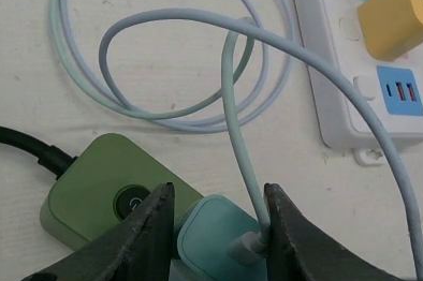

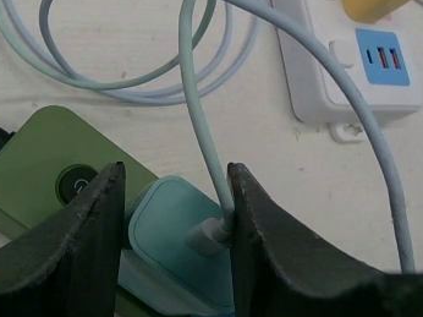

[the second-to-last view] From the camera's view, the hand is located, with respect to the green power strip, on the right.
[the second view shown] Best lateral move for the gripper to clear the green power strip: right.
